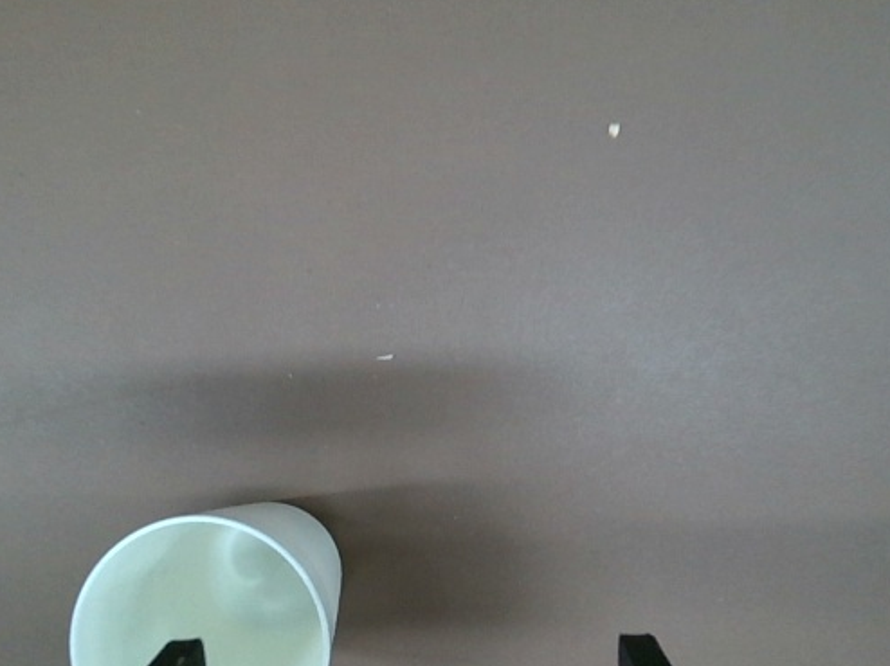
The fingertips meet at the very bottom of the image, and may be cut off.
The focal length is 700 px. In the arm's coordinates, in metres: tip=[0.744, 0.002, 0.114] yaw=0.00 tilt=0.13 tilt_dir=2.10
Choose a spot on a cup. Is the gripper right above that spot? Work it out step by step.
Cup: at (244, 578)
Where the gripper would land: (448, 542)
Gap right in the picture ≈ -0.084 m
Gap up in the picture ≈ -0.015 m
Picture right, in the arm's axes = (cos(yaw), sin(yaw)) = (cos(0.00), sin(0.00)) = (1.000, 0.000)
Picture up, in the arm's axes = (-sin(yaw), cos(yaw)) = (0.000, 1.000)
Move = gap right · picture right + gap up · picture up = -0.084 · (1.000, 0.000) + (-0.015) · (0.000, 1.000) = (-0.084, -0.015) m
New position = tip + move = (0.744, 0.002) + (-0.084, -0.015) = (0.660, -0.013) m
Distance to move = √((-0.084)² + (-0.015)²) = 0.085 m
Lined up (within 0.02 m)? 0.085 ≥ 0.02, so no
